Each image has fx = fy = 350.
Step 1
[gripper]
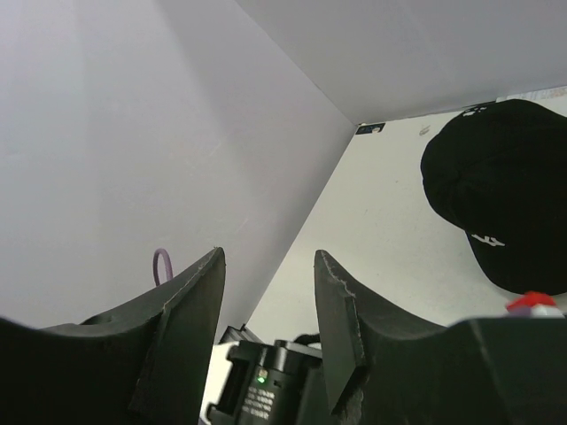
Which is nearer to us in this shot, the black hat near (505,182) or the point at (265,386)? the point at (265,386)
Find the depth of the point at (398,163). roughly 86.9 centimeters
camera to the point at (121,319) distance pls roughly 7.3 centimeters
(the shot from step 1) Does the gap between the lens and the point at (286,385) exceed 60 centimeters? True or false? false
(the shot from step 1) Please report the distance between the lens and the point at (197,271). roughly 11.2 centimeters
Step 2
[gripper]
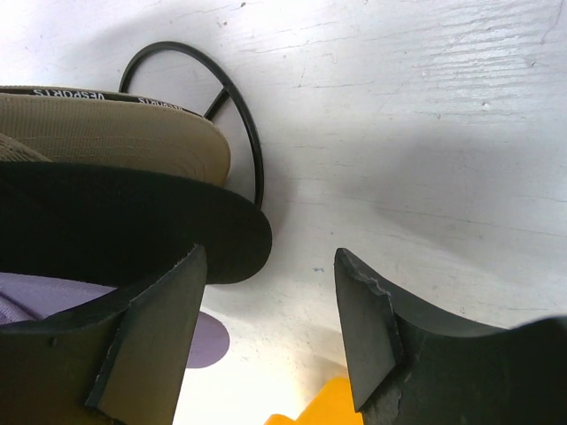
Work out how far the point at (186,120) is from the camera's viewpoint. roughly 14.7 centimeters
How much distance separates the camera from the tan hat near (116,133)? roughly 12.9 centimeters
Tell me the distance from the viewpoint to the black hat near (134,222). roughly 13.5 centimeters
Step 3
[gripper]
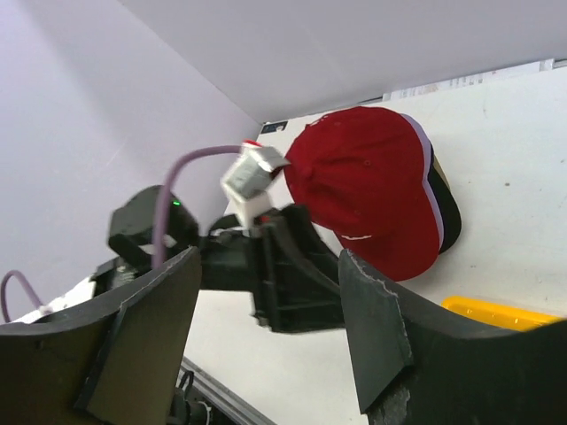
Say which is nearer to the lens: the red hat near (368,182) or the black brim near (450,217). the red hat
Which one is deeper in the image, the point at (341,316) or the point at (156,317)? the point at (341,316)
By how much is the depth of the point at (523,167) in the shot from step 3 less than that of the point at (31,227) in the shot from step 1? 20.9 centimeters
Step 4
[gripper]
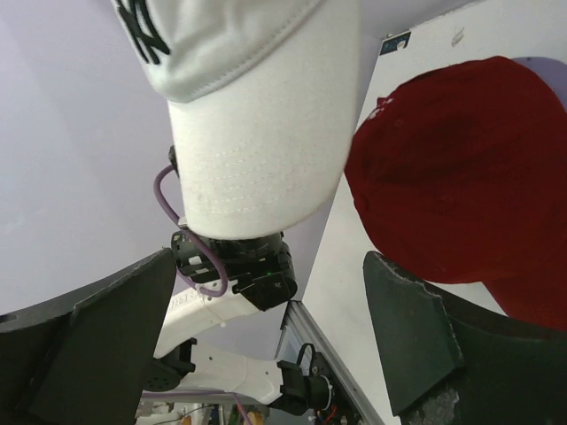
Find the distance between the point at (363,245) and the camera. roughly 73.8 centimeters
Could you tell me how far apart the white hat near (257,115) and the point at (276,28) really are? roughly 3.7 centimeters
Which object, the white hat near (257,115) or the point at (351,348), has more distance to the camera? the point at (351,348)
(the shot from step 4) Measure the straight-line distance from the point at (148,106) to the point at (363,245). roughly 56.4 centimeters
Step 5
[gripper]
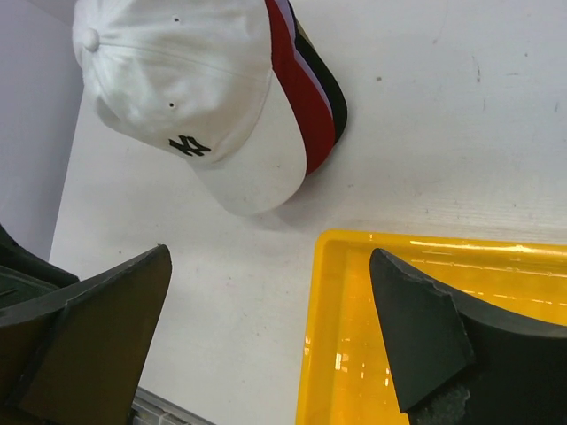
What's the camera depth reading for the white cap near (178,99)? roughly 28.1 centimeters
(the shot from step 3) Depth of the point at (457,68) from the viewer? roughly 68.3 centimeters
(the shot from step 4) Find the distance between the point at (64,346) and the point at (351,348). roughly 69.2 centimeters
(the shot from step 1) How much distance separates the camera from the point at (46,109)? roughly 72.0 centimeters
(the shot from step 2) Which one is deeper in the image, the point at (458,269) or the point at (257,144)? the point at (257,144)
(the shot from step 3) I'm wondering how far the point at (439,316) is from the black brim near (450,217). roughly 46.9 centimeters
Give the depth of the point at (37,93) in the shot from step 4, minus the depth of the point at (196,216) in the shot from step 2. 55.4 centimeters
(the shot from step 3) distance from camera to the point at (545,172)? roughly 50.2 centimeters
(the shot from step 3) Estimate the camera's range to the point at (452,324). roughly 7.0 centimeters
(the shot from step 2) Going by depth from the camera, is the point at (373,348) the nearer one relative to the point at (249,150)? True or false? true
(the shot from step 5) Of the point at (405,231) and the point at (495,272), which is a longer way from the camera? the point at (405,231)
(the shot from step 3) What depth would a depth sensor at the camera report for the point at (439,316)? roughly 7.8 centimeters
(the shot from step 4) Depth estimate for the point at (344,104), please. roughly 16.1 centimeters
